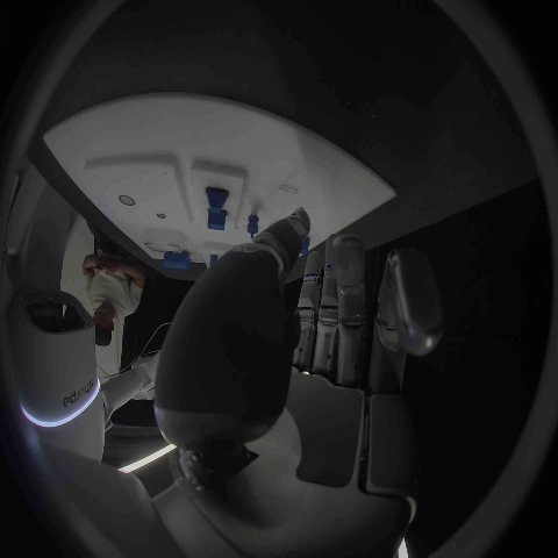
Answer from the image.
<question>how far away is the spot at (159,188) from the camera in this shot
In cm, please. A rough figure will do. Write numbers in words.</question>
<answer>Thirteen centimetres.</answer>
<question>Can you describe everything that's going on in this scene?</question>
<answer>A robotic hand with a dark, rounded thumb and several jointed fingers fills the middle of a dim, fisheye view. Beyond it is a pale panel with recessed shapes and several blue pieces on it. At the left, a person in a light top appears upside down with arms folded, near a white robot part with a glowing strip.</answer>
<question>closest to cam between the spot at (308,243) and the spot at (317,195)?</question>
<answer>The spot at (317,195).</answer>
<question>What depth does the camera see the board at (233,152) at (cm)? A rough figure will do. Write numbers in words.</question>
<answer>Eleven centimetres.</answer>
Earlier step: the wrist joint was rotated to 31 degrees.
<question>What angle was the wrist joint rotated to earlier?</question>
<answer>31 degrees</answer>
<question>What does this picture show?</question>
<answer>A dim wrist-camera view shows a robotic hand in front of a pale panel with blue pieces, with a person in the background.</answer>
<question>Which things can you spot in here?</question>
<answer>Robotic hand, pale panel, blue pieces, person, white robot part, light strip</answer>
<question>Estimate how far from the lens the spot at (174,260) is. In cm, please. A rough figure will do. Write numbers in words.</question>
<answer>Thirty-one centimetres.</answer>
